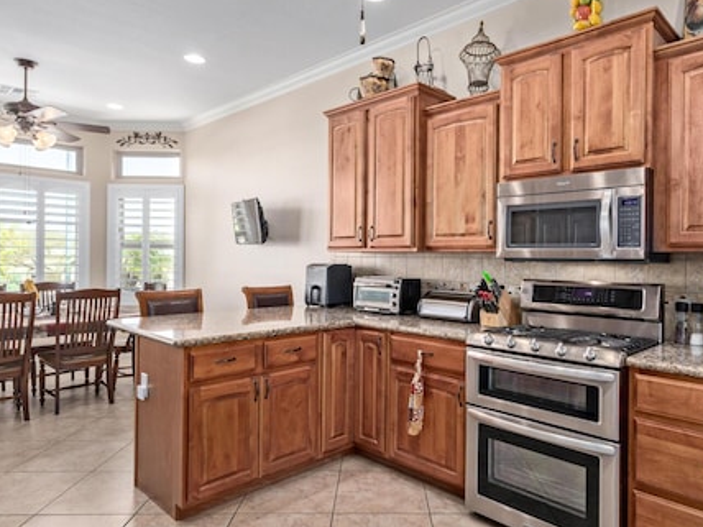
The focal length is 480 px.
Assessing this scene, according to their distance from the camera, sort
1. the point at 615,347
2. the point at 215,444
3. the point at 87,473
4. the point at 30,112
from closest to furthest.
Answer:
1. the point at 615,347
2. the point at 215,444
3. the point at 87,473
4. the point at 30,112

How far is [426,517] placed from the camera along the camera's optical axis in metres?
2.48

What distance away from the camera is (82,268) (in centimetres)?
637

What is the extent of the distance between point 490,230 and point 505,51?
4.09ft

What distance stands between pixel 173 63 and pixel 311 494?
3835mm

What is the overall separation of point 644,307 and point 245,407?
2.10 metres

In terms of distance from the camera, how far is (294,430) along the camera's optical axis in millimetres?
2882

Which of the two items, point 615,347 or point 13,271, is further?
point 13,271

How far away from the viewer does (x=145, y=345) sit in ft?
8.86

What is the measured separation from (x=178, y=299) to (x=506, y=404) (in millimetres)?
2319

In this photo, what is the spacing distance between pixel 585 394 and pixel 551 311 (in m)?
0.69

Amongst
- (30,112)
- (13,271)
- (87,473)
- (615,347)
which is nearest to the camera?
(615,347)

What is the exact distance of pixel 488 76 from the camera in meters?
3.08

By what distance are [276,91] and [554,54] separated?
10.5 feet

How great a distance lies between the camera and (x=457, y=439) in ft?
8.57

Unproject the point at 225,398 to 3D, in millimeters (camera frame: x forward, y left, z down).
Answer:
(2558, 638, 690)

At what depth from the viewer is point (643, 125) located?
214 cm

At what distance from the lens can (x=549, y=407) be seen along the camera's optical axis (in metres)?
2.17

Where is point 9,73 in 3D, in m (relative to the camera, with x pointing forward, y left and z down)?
(4.84, 3.28, -1.84)

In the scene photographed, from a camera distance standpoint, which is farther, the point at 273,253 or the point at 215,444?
the point at 273,253

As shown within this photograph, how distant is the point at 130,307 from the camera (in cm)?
645

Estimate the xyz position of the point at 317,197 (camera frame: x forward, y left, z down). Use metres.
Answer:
(4.49, 0.30, -0.61)

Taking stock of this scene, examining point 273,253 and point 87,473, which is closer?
point 87,473
